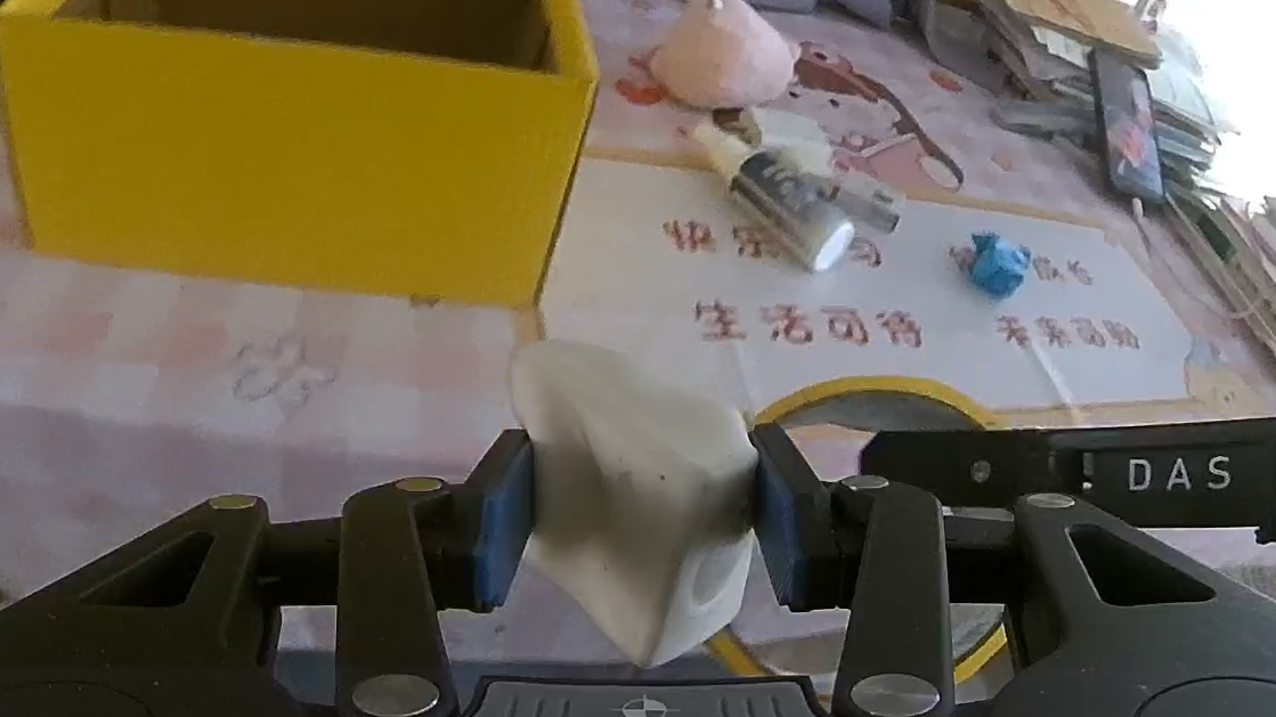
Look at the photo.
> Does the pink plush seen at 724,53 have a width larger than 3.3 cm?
Yes
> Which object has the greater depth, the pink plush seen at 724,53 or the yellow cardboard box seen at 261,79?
pink plush
